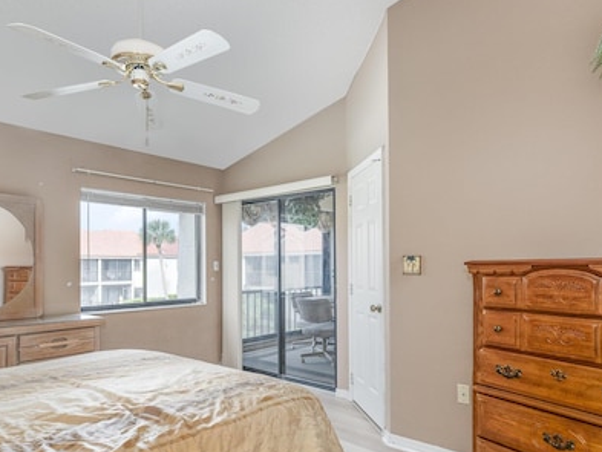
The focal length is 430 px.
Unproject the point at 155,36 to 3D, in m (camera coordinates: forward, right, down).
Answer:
(2.92, -0.99, -1.26)

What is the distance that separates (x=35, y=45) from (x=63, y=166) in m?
1.33

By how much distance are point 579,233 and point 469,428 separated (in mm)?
1286

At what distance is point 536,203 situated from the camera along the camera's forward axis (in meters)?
2.61

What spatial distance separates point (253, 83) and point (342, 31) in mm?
807

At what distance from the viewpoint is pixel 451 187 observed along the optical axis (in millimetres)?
2916

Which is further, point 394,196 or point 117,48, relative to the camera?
point 394,196

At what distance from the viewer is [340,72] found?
3.98m

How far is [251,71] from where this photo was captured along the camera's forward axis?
11.7ft

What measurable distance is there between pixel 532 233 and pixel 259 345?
3309mm

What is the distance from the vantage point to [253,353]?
198 inches

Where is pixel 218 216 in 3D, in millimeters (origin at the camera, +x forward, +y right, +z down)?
(5177, -1019, -98)

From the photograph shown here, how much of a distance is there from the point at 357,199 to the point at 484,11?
1.59 metres

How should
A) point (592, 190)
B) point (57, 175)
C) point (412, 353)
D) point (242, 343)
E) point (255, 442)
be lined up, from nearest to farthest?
point (255, 442), point (592, 190), point (412, 353), point (57, 175), point (242, 343)

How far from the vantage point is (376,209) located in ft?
11.3

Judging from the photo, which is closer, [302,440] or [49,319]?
[302,440]

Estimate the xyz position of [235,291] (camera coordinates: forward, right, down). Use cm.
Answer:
(499, -79, 79)

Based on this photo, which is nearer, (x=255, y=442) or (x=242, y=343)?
(x=255, y=442)

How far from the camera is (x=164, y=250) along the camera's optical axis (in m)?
4.74

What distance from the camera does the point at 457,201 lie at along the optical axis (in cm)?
289

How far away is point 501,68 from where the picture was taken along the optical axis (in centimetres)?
279

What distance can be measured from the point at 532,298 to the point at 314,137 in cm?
289

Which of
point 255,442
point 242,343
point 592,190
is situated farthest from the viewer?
point 242,343
